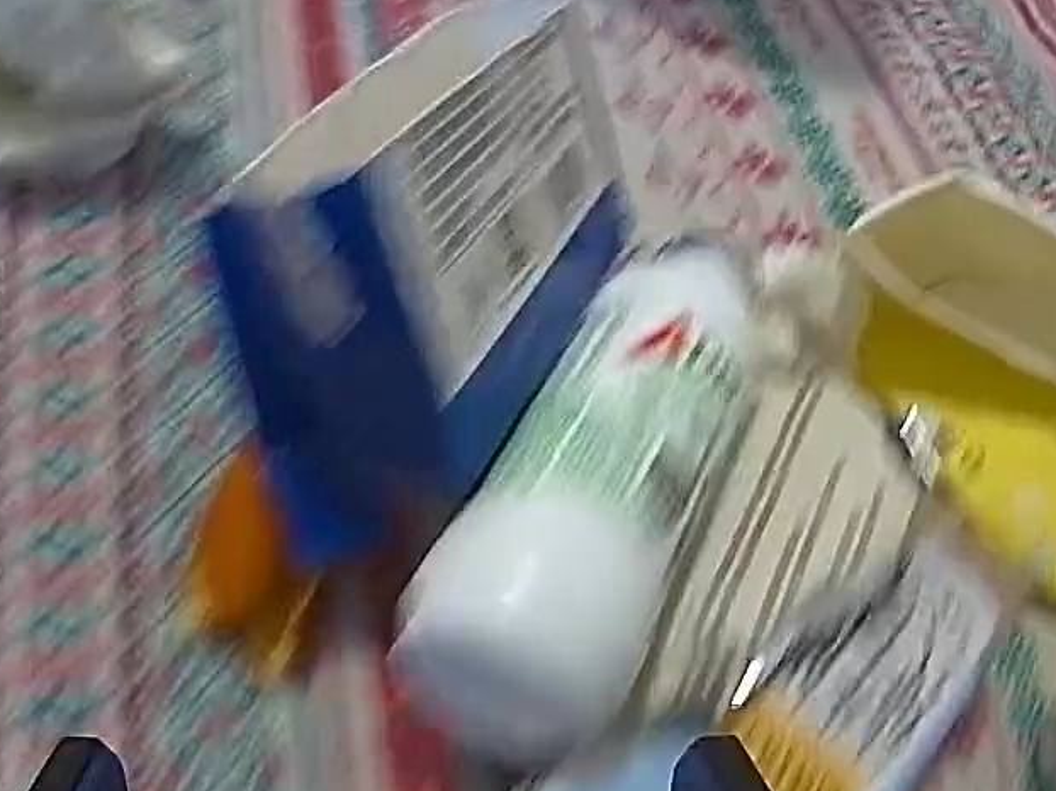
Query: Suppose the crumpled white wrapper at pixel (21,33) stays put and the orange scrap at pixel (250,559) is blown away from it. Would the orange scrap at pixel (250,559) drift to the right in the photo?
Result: yes
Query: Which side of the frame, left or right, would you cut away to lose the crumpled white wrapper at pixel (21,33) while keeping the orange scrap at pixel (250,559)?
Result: left
